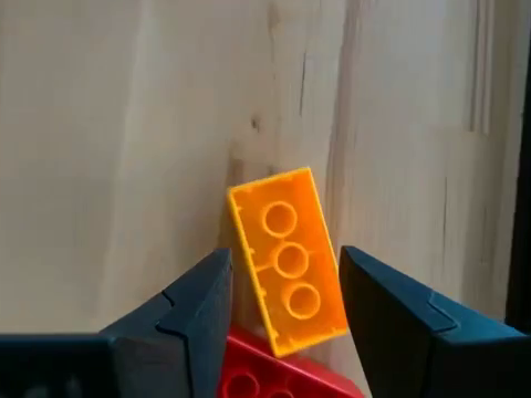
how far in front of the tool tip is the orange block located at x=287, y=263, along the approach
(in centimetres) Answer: About 1.9 centimetres along the axis.
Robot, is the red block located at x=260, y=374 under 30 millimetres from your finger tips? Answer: no
